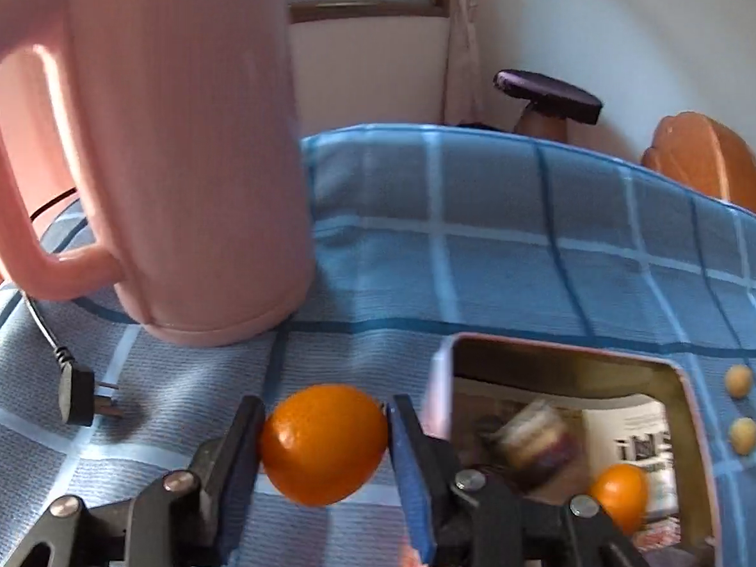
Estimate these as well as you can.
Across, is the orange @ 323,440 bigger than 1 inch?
Yes.
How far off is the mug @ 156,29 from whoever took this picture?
11.6 centimeters.
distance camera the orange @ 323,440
Its depth is about 10.6 centimeters.
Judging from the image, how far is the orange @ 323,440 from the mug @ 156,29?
16.2 centimeters
